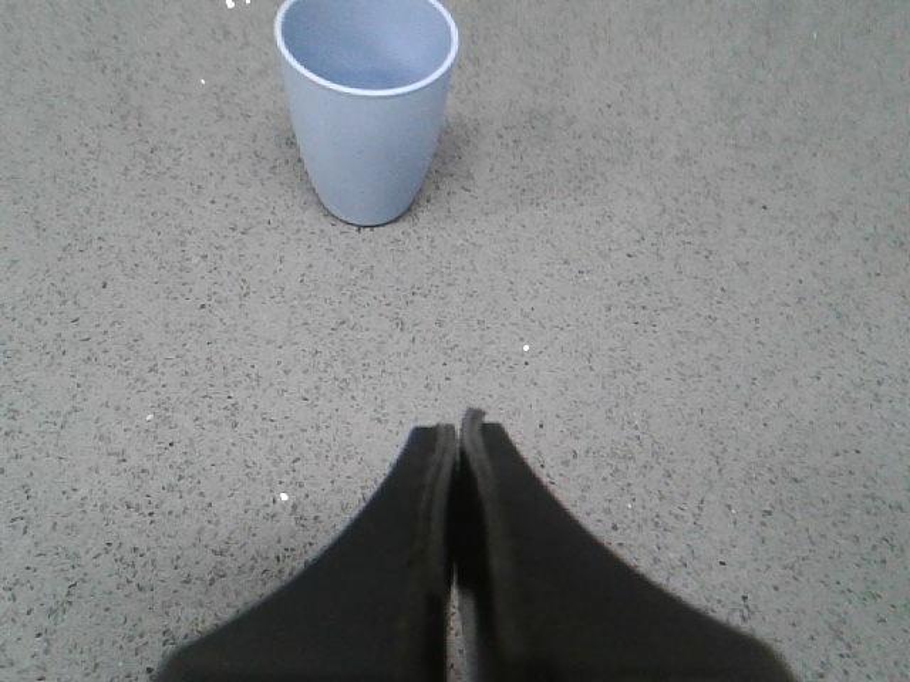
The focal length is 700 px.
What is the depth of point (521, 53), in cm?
46.5
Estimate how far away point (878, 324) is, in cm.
38.8
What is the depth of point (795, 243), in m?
0.41
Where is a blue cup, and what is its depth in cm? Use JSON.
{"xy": [367, 63], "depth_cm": 35.5}
